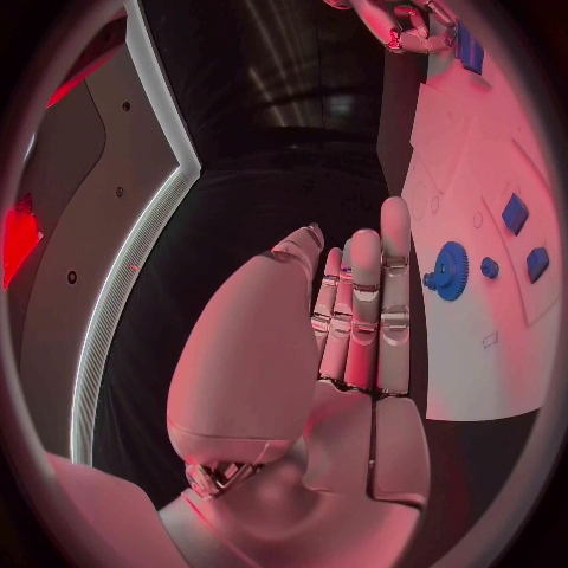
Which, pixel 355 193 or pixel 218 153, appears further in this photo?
pixel 218 153

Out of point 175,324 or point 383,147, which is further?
point 175,324

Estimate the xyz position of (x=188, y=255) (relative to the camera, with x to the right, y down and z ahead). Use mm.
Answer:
(-664, -164, 976)

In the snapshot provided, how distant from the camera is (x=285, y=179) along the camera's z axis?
1107 mm

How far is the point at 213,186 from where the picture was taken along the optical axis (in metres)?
1.312

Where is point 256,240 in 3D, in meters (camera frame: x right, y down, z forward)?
(-0.170, -0.203, 0.902)

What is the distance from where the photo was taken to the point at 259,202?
1047mm

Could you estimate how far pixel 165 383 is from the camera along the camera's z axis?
0.637 meters

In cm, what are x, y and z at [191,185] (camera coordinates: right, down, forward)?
(-104.3, -88.1, 146.1)

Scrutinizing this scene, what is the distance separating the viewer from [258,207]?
40.45 inches

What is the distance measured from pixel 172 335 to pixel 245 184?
3.423 ft

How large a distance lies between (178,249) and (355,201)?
126.1cm

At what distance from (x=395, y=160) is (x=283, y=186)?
84.1 cm

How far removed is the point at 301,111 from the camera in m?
1.034

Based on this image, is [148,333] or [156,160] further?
[156,160]

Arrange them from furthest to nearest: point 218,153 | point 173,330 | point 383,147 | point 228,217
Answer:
point 218,153 → point 228,217 → point 173,330 → point 383,147

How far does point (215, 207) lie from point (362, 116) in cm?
131.4

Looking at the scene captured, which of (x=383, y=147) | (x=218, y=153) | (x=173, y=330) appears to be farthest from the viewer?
(x=218, y=153)

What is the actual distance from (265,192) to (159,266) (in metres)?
0.926

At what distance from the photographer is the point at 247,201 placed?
1.083 meters

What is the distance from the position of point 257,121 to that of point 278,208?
855mm

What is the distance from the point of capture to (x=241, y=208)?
1.063 m

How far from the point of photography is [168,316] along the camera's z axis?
0.798 m
